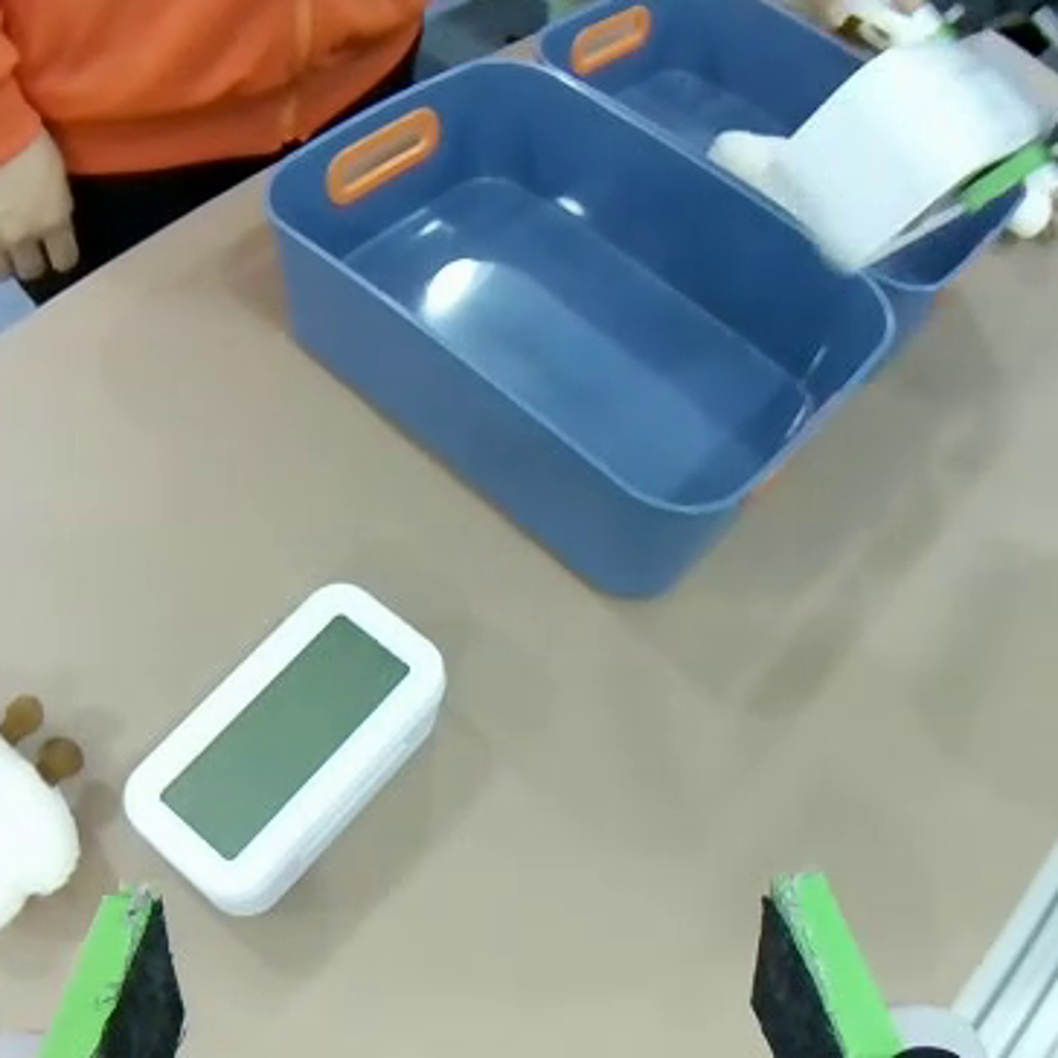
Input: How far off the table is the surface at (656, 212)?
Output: It's 51 mm up.
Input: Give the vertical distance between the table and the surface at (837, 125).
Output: It's 248 mm up.
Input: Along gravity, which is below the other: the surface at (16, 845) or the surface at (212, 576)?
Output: It's the surface at (212, 576).
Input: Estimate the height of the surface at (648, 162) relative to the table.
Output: Its height is 80 mm.
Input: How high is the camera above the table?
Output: The camera is at 440 mm.
